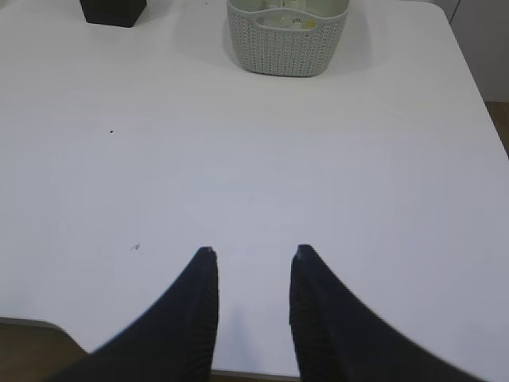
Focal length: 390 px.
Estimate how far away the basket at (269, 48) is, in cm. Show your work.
Actual span ≈ 13.3 cm
Opposite edges: (231, 38), (339, 38)
Apparent span = 339 − 231 = 108 px
Distance = focal length × actual span / apparent span = 390 × 13.3 / 108 = 48.0 cm
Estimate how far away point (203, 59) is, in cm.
54.5
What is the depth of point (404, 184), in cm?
41.7
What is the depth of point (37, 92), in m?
0.492
